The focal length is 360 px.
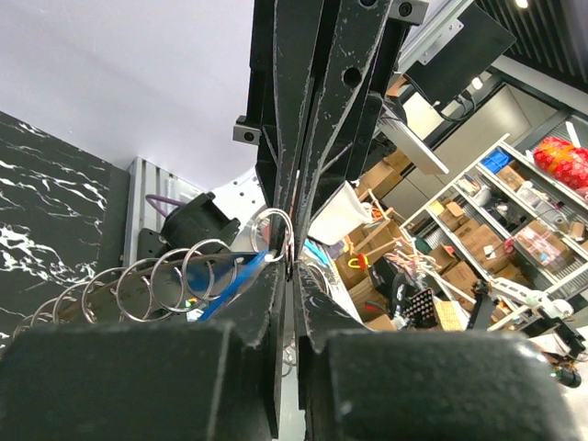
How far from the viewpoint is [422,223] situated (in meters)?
4.62

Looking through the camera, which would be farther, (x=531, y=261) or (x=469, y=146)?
(x=469, y=146)

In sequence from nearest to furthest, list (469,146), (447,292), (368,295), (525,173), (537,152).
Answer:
1. (368,295)
2. (447,292)
3. (537,152)
4. (525,173)
5. (469,146)

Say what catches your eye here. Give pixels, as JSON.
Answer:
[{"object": "keyring", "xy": [273, 212]}]

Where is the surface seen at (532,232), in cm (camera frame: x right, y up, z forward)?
(244.3, -9.4, 365.4)

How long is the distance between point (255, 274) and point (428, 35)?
30.33 inches

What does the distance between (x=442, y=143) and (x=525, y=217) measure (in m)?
1.42

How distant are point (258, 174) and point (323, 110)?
0.06 m

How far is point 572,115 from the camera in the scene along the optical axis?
3.85 m

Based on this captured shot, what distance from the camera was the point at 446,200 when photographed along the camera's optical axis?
447.9 centimetres

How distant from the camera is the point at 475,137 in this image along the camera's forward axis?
4478 mm

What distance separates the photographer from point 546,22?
3.50m

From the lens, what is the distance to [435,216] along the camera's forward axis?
443.9 cm

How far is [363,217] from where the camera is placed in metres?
1.04

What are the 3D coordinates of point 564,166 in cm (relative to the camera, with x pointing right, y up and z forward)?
(264.9, 56.1, 348.4)

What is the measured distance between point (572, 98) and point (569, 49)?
1.805 ft

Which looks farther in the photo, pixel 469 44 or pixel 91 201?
pixel 469 44

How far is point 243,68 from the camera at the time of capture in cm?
64.9
